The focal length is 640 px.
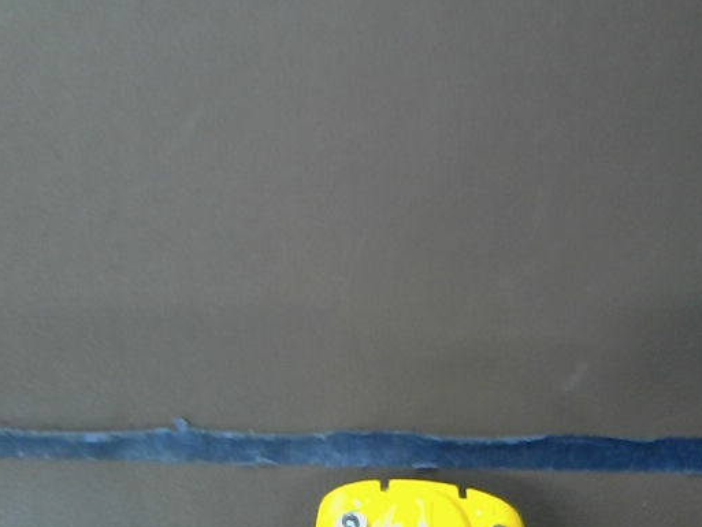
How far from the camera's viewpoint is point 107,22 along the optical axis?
139 mm

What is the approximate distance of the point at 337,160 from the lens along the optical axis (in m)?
0.145

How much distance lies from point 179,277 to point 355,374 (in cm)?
4.8

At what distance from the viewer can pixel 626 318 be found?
153 mm

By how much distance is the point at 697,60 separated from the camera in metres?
0.139

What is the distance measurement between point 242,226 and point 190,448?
58mm

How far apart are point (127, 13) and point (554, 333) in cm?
12.2

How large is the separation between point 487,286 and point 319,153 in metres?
0.051

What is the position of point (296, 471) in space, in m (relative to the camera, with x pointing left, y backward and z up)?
(0.014, -0.163, -0.052)

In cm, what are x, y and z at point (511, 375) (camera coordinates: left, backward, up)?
(-3.9, -15.6, -2.8)

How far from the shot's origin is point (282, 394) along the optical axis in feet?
0.518

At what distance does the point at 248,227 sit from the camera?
0.488ft

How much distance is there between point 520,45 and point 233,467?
0.122 meters

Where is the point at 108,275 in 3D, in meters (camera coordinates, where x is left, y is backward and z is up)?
(0.057, -0.152, -0.003)

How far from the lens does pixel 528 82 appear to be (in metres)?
0.141

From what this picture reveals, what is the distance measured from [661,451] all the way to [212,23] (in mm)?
149

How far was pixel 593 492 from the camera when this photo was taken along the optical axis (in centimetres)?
16.3

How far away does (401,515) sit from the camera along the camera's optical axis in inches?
5.46
